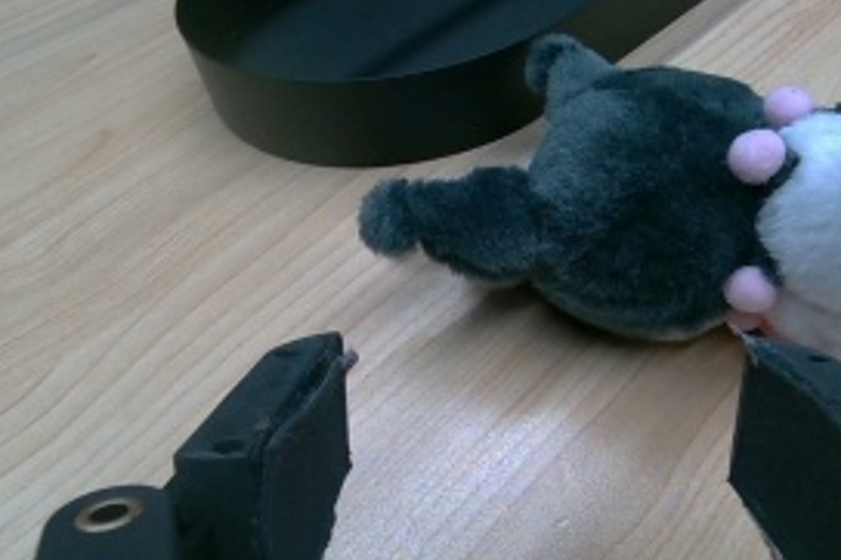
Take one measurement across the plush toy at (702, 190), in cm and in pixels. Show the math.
Real size ≈ 5.8 cm
Edges: (664, 339), (730, 81)
Size in the image = √((730 - 664)² + (339 - 81)²) = 266 px
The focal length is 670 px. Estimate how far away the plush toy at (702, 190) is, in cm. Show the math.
Depth = focal length × real size / size in the image = 670 × 5.8 / 266 = 14.6 cm
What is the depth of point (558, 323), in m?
0.171
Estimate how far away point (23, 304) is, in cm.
19.6
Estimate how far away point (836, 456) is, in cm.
7.4
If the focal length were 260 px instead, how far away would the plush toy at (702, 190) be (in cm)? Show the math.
Depth = focal length × real size / size in the image = 260 × 5.8 / 266 = 5.7 cm
